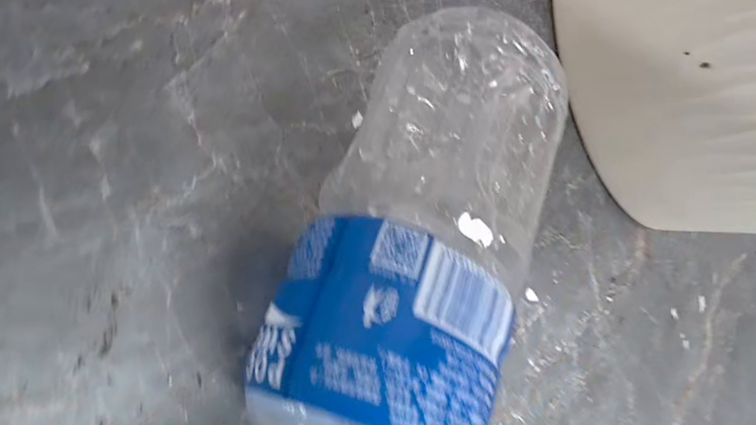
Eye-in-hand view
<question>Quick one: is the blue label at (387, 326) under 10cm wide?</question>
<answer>yes</answer>
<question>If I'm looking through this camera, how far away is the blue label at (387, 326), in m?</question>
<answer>0.149</answer>
